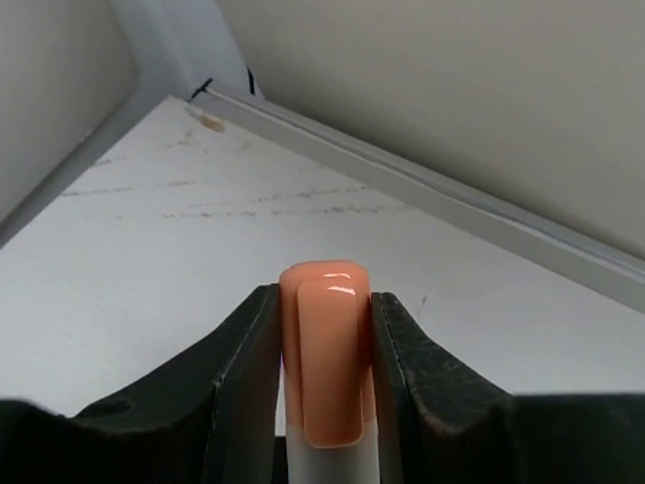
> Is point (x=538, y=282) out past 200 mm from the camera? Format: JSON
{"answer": true}
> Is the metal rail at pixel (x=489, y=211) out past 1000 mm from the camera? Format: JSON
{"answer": false}
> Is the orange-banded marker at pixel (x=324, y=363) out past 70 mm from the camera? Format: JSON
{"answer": true}
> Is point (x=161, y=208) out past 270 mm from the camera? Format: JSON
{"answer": true}
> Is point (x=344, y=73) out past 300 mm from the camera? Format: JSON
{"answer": true}
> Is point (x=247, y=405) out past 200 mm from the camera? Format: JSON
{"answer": false}
